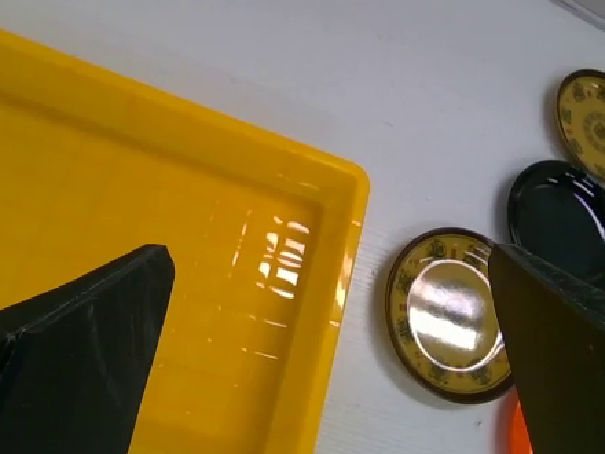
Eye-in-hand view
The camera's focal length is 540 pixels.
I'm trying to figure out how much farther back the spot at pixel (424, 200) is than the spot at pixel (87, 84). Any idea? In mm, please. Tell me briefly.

by 118 mm

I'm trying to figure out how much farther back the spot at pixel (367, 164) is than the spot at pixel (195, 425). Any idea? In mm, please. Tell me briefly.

by 99 mm

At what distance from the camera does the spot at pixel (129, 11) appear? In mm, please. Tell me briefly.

About 464 mm.

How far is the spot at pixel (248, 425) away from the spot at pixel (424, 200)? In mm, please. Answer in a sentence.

My estimate is 246 mm.

